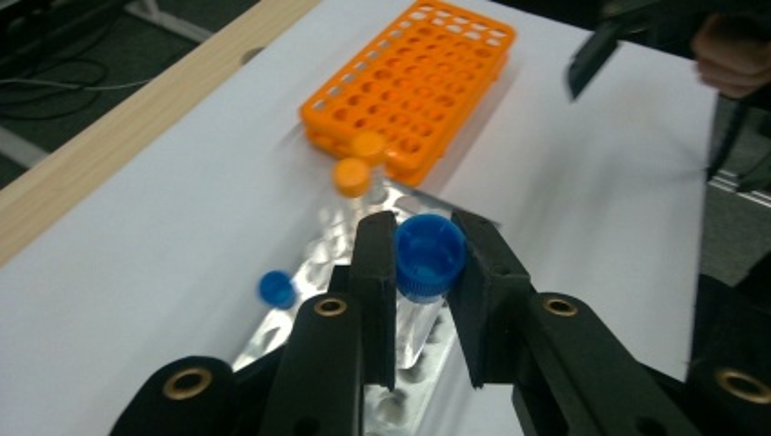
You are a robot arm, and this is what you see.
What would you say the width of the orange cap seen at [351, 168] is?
~20mm

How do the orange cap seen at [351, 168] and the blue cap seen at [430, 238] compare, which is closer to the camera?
The blue cap

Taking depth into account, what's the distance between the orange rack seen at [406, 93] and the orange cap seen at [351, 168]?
~182mm

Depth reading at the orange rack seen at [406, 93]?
~370mm

